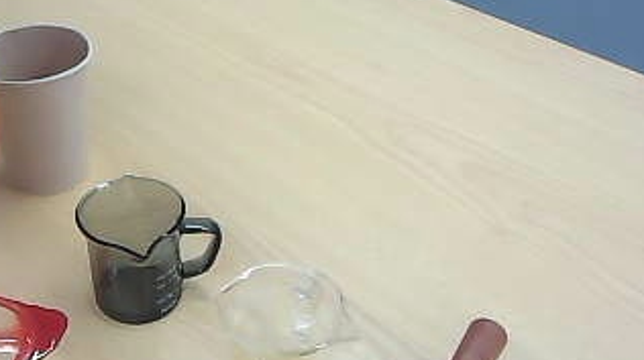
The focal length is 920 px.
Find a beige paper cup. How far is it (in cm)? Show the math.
Pixel: (35, 64)
Opposite edges: (32, 24), (57, 191)
Apparent size = √((57 - 32)² + (191 - 24)²) = 169 px
Real size ≈ 11.0 cm
Depth = focal length × real size / apparent size = 920 × 11.0 / 169 = 59.9 cm
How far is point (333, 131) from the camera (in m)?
0.662
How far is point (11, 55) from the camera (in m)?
0.602
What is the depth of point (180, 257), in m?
0.556
